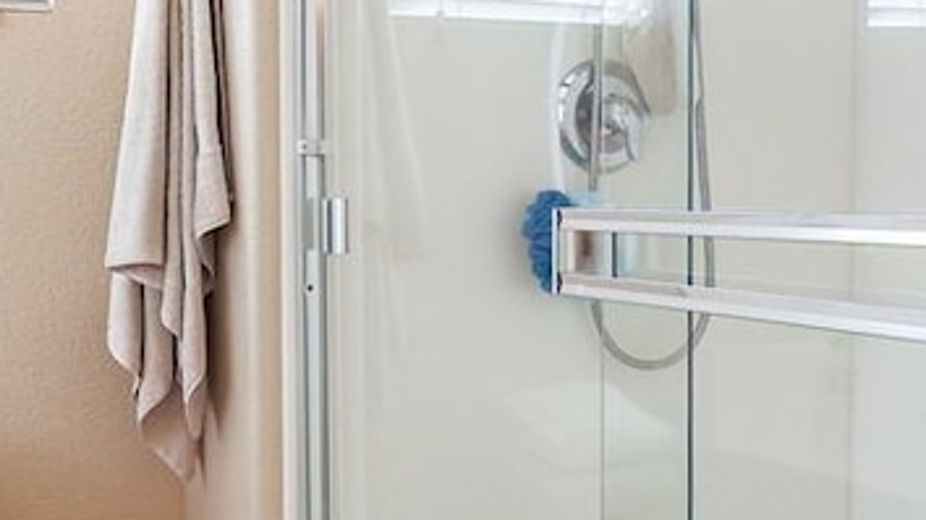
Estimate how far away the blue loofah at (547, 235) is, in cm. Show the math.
Edges: (557, 189), (541, 291)
Actual size: about 11.6 cm
Size in the image = sqrt((557 - 541)^2 + (291 - 189)^2) = 103 px
Focal length: about 1480 px
Distance = focal length * actual size / size in the image = 1480 * 11.6 / 103 = 166.7 cm
